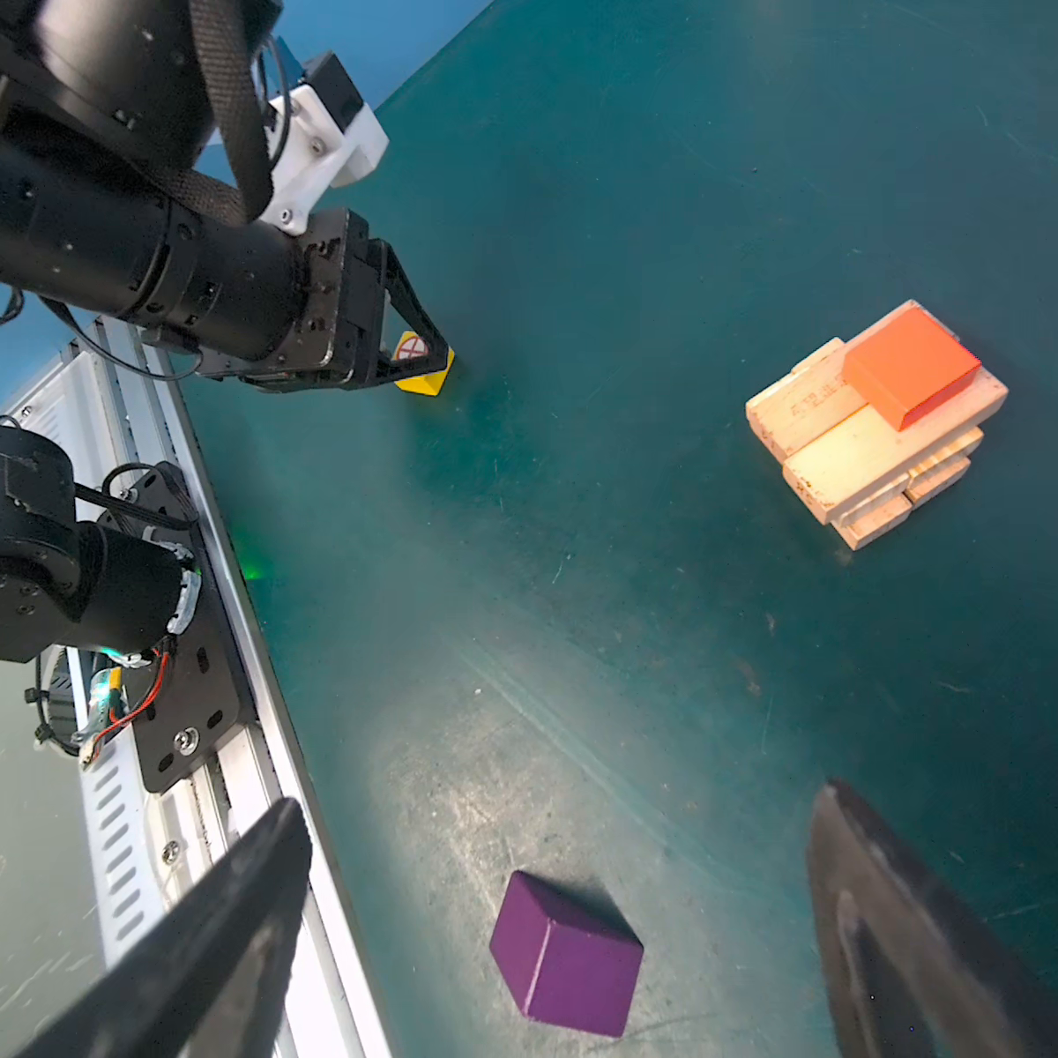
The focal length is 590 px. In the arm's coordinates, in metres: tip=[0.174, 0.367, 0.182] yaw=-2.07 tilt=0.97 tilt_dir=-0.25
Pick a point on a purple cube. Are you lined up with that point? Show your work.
Purple cube: pixel (567, 960)
Spot straight below the gripper: (673, 806)
Gap right in the picture ~ -0.039 m
Gap up in the picture ~ -0.045 m
Picture right, in the arm's axes = (cos(yaw), sin(yaw)) = (cos(-2.07), sin(-2.07)) = (-0.479, -0.878)
Picture up, in the arm's axes = (-sin(yaw), cos(yaw)) = (0.878, -0.479)
Move = gap right * picture right + gap up * picture up = -0.039 * (-0.479, -0.878) + (-0.045) * (0.878, -0.479) = (-0.021, 0.056) m
Target = tip + move = (0.174, 0.367) + (-0.021, 0.056) = (0.153, 0.423) m
Distance to move = sqrt((-0.021)**2 + 0.056**2) = 0.060 m
Lined up (within 0.02 m)? 0.060 >= 0.02, so no
